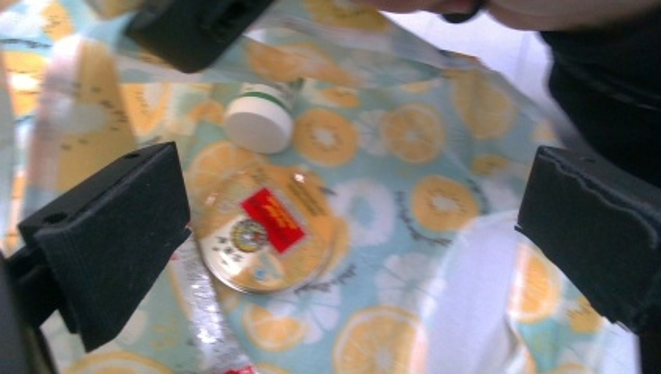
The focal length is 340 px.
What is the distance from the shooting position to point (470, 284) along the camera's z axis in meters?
0.209

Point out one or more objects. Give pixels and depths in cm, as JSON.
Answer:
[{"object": "round gold tin", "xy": [261, 229], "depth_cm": 17.7}]

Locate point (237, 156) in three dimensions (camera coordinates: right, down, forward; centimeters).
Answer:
(-6.0, -2.0, 21.9)

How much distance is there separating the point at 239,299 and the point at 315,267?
0.151 ft

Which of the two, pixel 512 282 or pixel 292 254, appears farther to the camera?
pixel 512 282

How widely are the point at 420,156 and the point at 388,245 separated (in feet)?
0.241

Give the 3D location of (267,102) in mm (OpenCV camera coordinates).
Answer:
(-37, -50, 199)

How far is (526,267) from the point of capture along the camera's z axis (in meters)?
0.220

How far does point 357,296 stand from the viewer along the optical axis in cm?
19.3

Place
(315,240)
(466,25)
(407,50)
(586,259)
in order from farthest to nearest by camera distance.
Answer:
1. (466,25)
2. (315,240)
3. (407,50)
4. (586,259)

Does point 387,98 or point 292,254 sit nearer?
point 292,254

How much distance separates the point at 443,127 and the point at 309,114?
0.323ft

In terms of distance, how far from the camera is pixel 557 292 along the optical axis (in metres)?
0.214

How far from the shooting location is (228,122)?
20.4cm

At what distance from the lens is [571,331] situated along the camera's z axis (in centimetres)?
20.3

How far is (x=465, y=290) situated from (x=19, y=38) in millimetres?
329

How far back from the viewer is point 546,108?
0.296 m

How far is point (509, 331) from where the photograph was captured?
20.0cm
